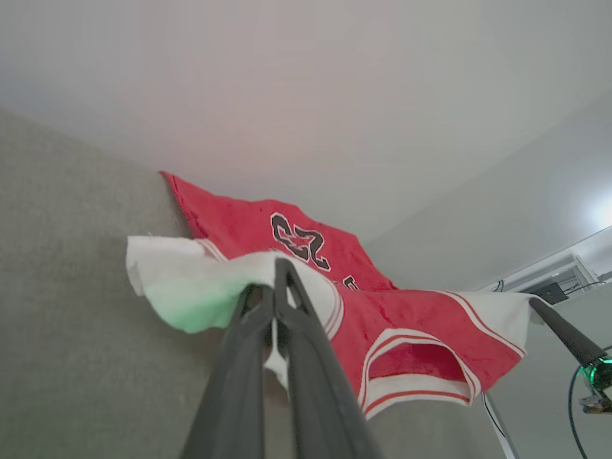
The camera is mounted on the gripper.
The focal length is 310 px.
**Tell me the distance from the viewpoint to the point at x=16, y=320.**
It's about 5.9 inches away.

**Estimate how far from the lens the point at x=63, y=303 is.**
Maybe 6.7 inches.

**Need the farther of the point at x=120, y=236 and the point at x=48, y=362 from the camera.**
The point at x=120, y=236 lies farther out.

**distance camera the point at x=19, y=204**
It's roughly 7.2 inches from the lens.

